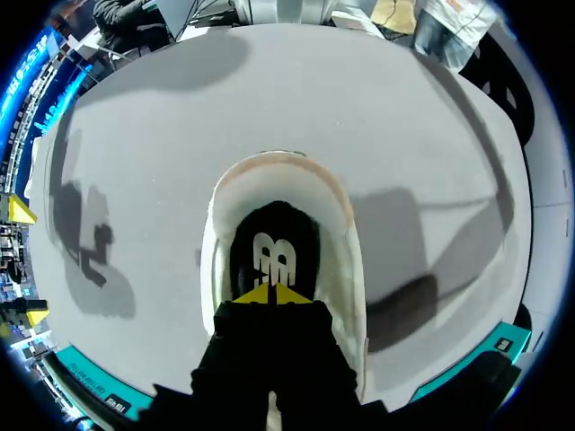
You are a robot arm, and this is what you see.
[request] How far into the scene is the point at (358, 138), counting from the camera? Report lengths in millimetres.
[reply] About 171 mm.
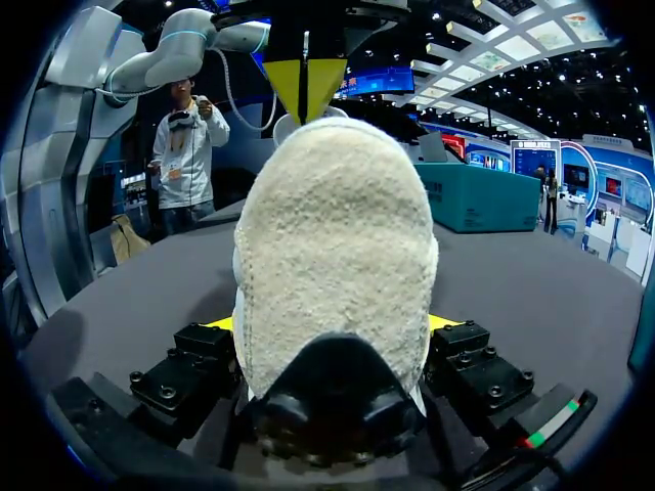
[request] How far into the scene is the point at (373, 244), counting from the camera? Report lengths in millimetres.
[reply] About 62 mm.
